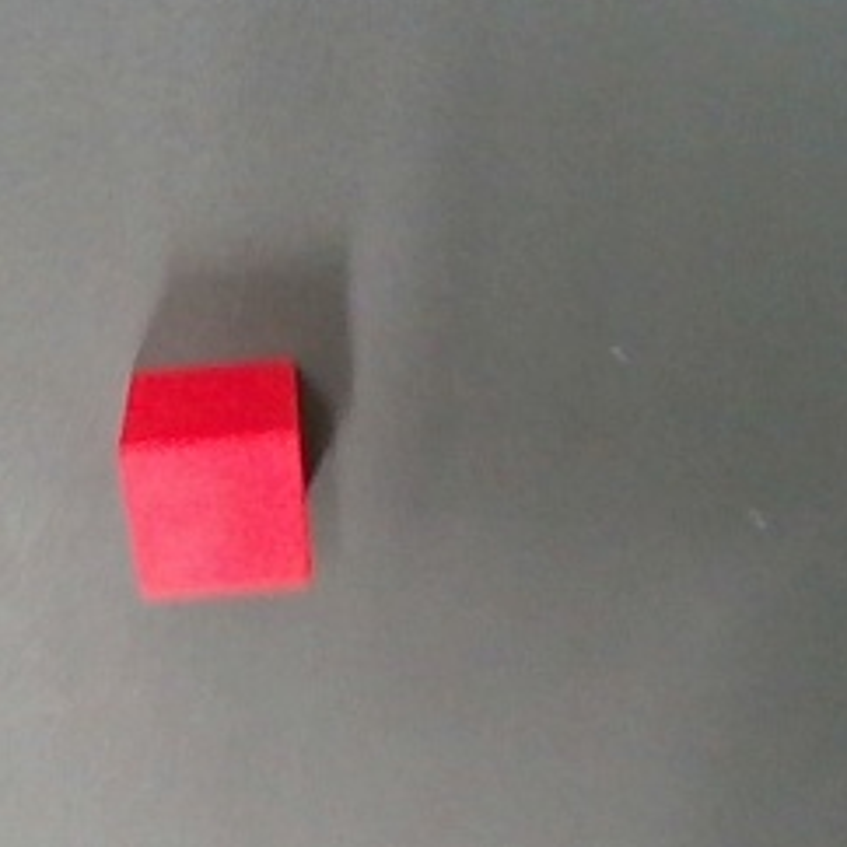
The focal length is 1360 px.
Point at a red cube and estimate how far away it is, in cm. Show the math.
Pixel: (208, 435)
Opposite edges: (205, 370), (221, 594)
Size in pixels = sqrt((221 - 205)**2 + (594 - 370)**2) = 225 px
Physical size ~ 4.7 cm
Depth = focal length * physical size / size in pixels = 1360 * 4.7 / 225 = 28.4 cm
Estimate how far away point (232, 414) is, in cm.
27.0
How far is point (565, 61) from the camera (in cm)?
25.7
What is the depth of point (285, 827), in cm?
36.9
